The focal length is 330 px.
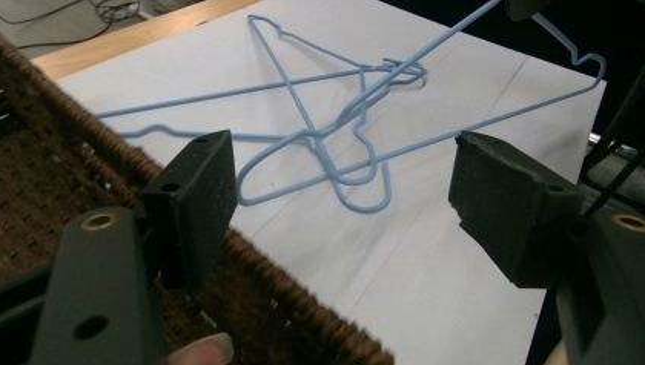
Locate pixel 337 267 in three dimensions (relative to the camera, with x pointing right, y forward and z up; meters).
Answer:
(0.011, 0.246, -0.063)

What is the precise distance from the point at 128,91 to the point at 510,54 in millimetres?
512

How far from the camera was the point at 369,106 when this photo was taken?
38.0 cm

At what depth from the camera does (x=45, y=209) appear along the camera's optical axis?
25.2 cm

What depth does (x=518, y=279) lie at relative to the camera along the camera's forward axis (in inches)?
3.23

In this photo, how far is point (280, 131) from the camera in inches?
13.36

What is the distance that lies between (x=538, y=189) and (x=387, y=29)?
19.51 inches

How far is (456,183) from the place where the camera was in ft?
0.350

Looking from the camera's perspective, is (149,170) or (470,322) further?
(470,322)

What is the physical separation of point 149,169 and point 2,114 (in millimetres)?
262

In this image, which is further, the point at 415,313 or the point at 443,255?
the point at 443,255

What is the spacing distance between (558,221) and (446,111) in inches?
13.30

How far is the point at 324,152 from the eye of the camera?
1.060ft

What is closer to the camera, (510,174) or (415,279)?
(510,174)

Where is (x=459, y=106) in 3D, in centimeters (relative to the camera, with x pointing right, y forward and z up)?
(16.3, 39.5, 9.1)

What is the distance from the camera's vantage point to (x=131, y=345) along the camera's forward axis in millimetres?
47

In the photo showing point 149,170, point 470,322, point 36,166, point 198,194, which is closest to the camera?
point 198,194

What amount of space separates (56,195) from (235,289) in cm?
21.0

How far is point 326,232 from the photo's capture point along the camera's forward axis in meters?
0.265

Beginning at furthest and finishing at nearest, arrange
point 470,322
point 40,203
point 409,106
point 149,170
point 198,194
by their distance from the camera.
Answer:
point 409,106
point 40,203
point 470,322
point 149,170
point 198,194

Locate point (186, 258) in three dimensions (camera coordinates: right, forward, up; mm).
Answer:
(-33, 80, -18)

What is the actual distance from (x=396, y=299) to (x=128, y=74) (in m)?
0.370

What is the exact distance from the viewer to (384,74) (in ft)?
1.405
